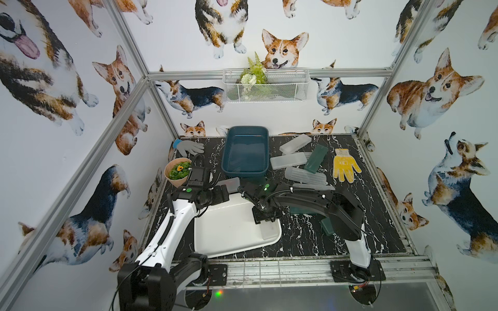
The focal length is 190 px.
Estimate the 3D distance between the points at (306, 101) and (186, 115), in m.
0.700
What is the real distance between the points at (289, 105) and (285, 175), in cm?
40.5
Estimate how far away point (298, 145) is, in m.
1.140
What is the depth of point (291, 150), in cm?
113.2
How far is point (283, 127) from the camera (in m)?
1.239
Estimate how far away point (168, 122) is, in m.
1.145
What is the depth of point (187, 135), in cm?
127.1
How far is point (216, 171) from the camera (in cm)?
107.5
